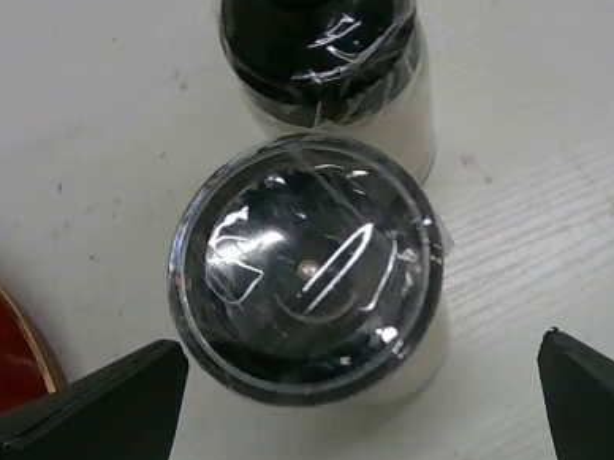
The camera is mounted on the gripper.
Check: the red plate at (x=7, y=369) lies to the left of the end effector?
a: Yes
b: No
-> a: Yes
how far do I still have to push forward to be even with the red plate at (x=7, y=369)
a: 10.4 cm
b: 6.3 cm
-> b: 6.3 cm
